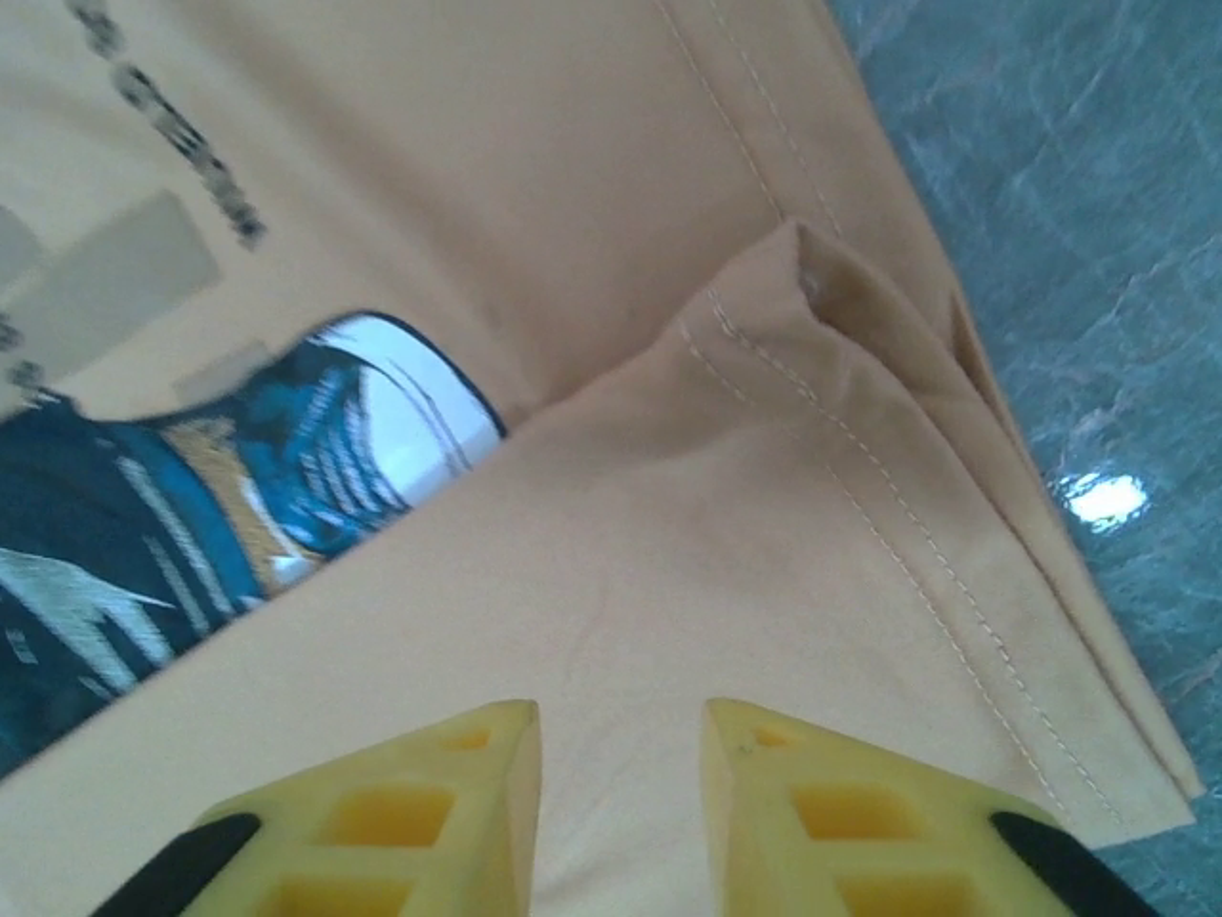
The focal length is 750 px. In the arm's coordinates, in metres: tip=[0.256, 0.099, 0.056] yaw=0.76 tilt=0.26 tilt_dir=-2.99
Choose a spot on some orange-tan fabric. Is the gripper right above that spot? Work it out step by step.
Orange-tan fabric: pixel (760, 491)
Where the gripper would land: (674, 575)
Error right in the picture ~ 0.014 m
Error up in the picture ~ 0.017 m
Picture right, in the arm's axes = (cos(yaw), sin(yaw)) = (cos(0.76), sin(0.76)) = (0.725, 0.689)
Picture up, in the arm's axes = (-sin(yaw), cos(yaw)) = (-0.689, 0.725)
Move = error right * picture right + error up * picture up = 0.014 * (0.725, 0.689) + 0.017 * (-0.689, 0.725) = (-0.002, 0.022) m
New position = tip + move = (0.256, 0.099) + (-0.002, 0.022) = (0.254, 0.121) m
Distance to move = sqrt((-0.002)**2 + 0.022**2) = 0.022 m
Lined up (within 0.02 m)? 0.022 >= 0.02, so no
